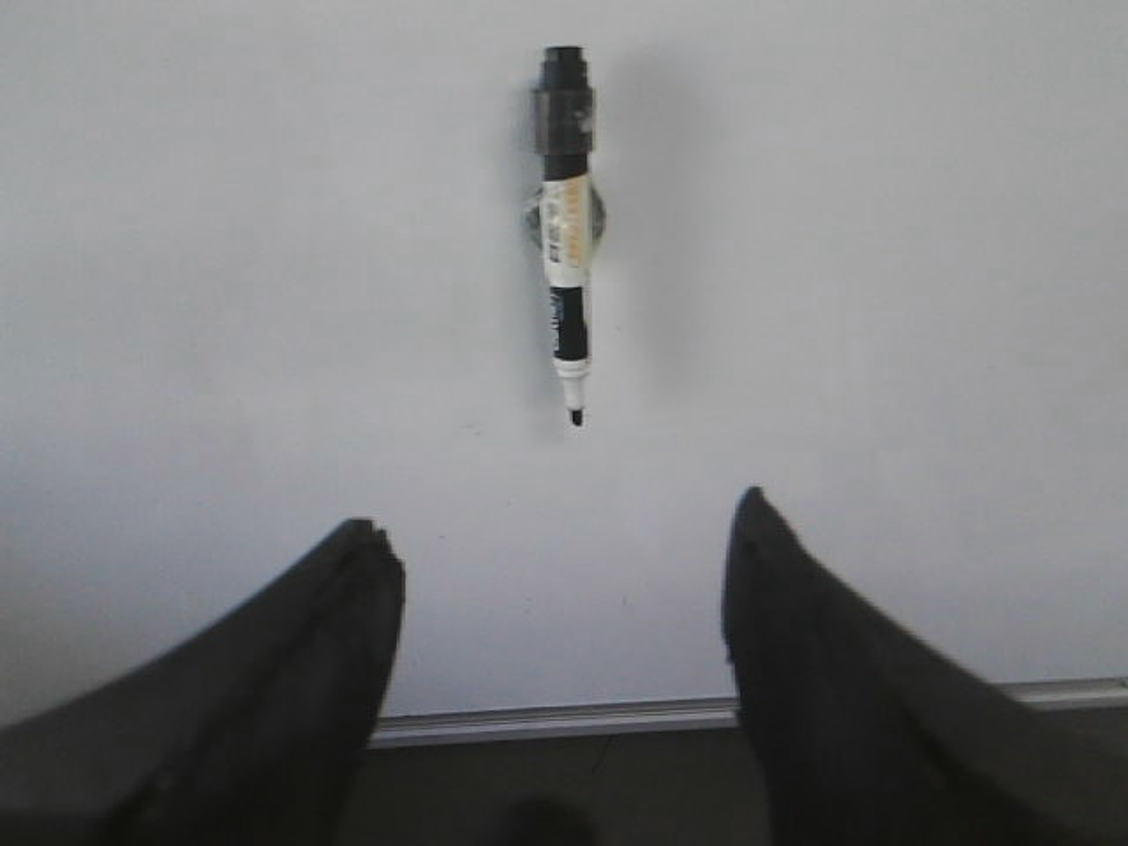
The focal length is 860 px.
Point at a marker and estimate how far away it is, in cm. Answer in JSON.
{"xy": [561, 97], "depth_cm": 28.2}
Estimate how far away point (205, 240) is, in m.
0.325
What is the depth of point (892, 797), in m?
0.073
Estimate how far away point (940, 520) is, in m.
0.386
